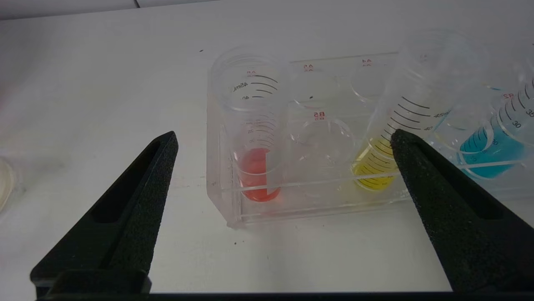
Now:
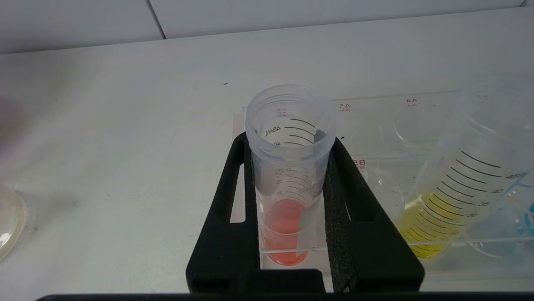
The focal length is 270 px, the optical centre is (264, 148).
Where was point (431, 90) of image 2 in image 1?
[386, 50]
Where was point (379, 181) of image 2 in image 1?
[342, 132]
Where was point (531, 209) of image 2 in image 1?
[461, 148]
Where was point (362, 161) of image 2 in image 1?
[322, 113]
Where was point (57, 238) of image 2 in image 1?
[47, 196]
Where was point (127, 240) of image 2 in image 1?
hidden
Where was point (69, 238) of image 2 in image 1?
[59, 195]
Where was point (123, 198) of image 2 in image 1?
[107, 157]
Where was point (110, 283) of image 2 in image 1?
hidden
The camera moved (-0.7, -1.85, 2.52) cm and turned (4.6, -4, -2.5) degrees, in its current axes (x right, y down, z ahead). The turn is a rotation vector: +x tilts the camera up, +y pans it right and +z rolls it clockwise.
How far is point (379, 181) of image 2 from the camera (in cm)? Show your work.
Match in image 1: (342, 132)
Lens distortion: small
With the camera's turn undone = (342, 132) rotated by (-4.6, 4, 2.5) degrees = (363, 157)
Disparity in y = 157 - 181 = -24 px
Pixels from centre = 157 - 148 = 9 px
Depth = (focal length * move down - pixels from centre * move ahead) / disparity = (270 * (-1.85) - 9 * 2.52) / (-24) = (-499.5 - 22.68) / (-24) = -522.18 / (-24) = 21.8 cm
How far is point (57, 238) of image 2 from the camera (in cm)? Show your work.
Match in image 1: (47, 196)
Lens distortion: small
With the camera's turn undone = (47, 196) rotated by (-4.6, 4, 2.5) degrees = (71, 207)
Disparity in y = 207 - 238 = -31 px
Pixels from centre = 207 - 148 = 59 px
Depth = (focal length * move down - pixels from centre * move ahead) / disparity = (270 * (-1.85) - 59 * 2.52) / (-31) = (-499.5 - 148.68) / (-31) = -648.18 / (-31) = 20.9 cm
